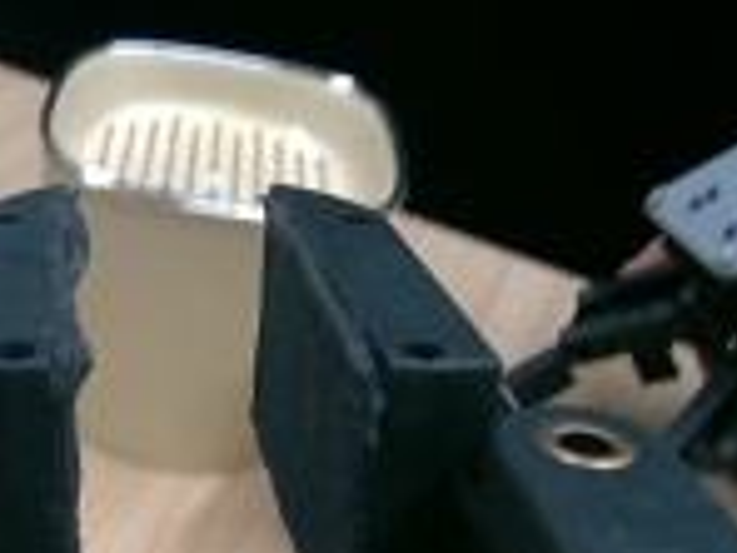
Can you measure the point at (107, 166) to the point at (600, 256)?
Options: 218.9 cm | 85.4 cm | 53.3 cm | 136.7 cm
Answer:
85.4 cm
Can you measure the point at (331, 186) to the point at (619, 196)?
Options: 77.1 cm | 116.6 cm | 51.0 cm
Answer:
77.1 cm
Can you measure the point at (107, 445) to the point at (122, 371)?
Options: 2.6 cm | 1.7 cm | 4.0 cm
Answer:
4.0 cm
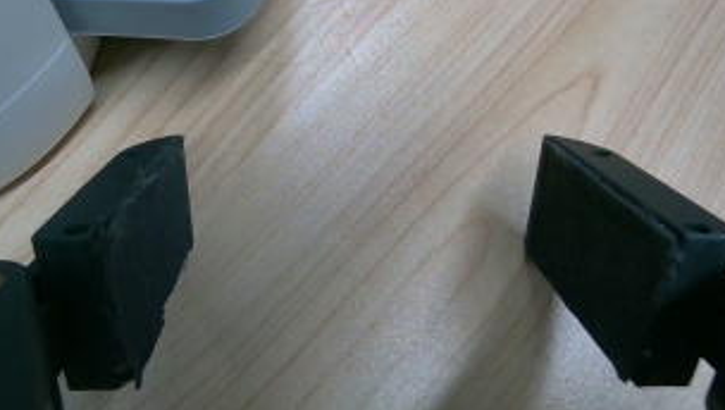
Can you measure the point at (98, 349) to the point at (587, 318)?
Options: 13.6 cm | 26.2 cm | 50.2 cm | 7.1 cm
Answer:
7.1 cm
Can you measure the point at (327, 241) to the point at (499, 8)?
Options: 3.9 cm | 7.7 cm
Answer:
7.7 cm
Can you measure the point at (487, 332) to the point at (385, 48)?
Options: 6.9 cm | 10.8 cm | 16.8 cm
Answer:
6.9 cm
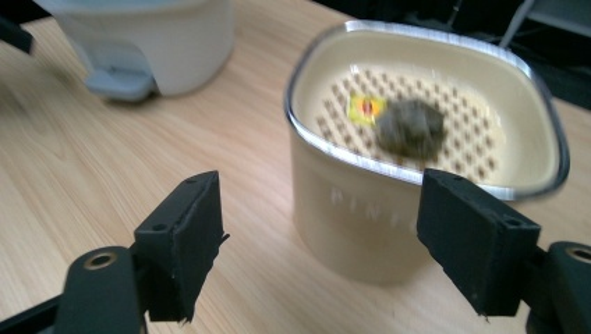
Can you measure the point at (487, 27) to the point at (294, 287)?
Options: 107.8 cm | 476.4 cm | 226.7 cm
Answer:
226.7 cm
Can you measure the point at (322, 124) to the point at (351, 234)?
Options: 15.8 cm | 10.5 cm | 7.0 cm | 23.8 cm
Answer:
7.0 cm
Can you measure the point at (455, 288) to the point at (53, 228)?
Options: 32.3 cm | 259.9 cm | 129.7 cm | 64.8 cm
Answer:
32.3 cm
